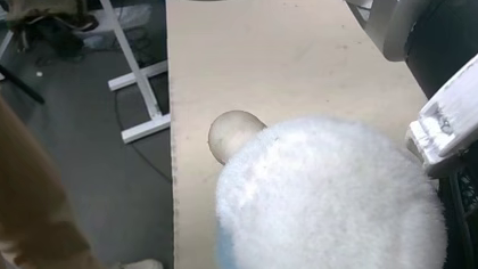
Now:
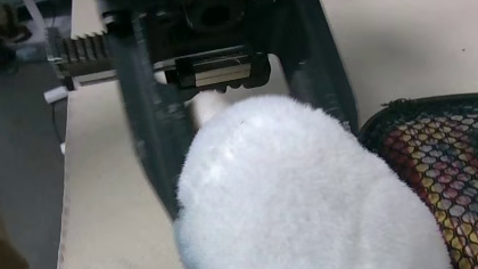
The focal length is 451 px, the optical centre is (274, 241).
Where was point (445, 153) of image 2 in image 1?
moved
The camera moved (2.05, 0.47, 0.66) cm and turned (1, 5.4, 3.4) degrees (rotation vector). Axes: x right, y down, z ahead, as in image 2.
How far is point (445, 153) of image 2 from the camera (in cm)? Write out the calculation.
In image 1: it moved, so can't triangulate
Estimated depth: about 14.4 cm
